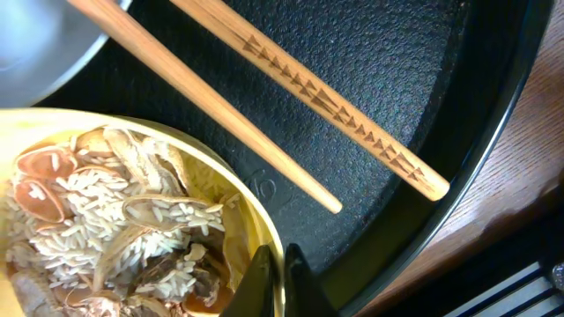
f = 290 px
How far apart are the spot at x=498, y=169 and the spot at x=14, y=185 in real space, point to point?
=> 8.3 in
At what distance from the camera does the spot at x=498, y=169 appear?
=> 5.6 in
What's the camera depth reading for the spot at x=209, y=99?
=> 3.1 in
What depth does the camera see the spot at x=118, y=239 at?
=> 4.3 in
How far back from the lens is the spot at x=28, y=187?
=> 4.1 in
